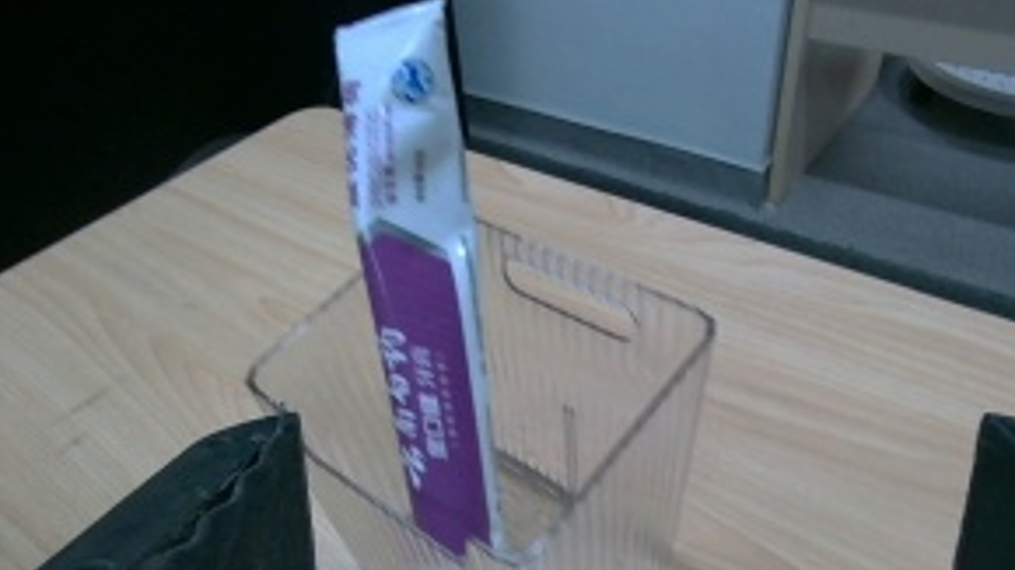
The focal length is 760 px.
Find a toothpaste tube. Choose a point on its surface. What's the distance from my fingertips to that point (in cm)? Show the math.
Where the fingertips would meet: at (628, 456), depth: about 11.2 cm
Toothpaste tube: at (404, 127), depth: about 22.2 cm
Ahead = object depth - fingertip depth = 22.2 - 11.2 = 11.0 cm
Right of the fingertips: about -5.7 cm
Down from the fingertips: about -8.8 cm
Distance = sqrt(ahead^2 + right^2 + down^2) = sqrt(11.0^2 + (-5.7)^2 + (-8.8)^2) = 15.2 cm
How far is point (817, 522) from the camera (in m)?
0.299
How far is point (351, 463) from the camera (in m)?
0.267
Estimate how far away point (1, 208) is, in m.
1.264
